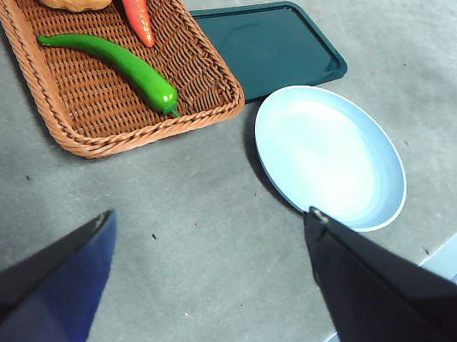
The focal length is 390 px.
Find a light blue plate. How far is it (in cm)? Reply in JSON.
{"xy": [329, 157], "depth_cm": 48.2}
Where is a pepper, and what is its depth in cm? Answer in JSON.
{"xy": [132, 67], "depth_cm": 41.0}
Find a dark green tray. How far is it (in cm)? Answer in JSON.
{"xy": [270, 47], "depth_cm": 56.5}
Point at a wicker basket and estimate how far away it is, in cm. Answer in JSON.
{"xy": [69, 127], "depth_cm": 31.1}
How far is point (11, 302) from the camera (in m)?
0.075
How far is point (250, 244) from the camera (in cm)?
38.2
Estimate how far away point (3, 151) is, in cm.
35.2
